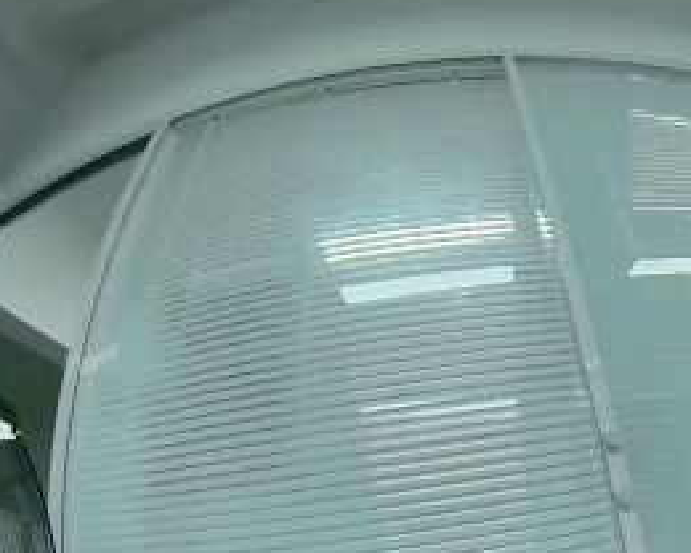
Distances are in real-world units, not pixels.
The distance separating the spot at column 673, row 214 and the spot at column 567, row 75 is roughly 58.4 centimetres.
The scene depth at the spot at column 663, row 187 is 75.1 centimetres.
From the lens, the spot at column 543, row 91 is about 103.7 centimetres away.
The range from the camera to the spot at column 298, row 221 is 97.7 centimetres.
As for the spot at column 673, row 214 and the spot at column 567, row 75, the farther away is the spot at column 567, row 75.
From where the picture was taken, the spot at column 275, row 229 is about 98.6 centimetres away.
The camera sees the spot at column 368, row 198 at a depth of 95.5 centimetres.
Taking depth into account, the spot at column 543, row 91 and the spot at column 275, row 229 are 77.9 centimetres apart.
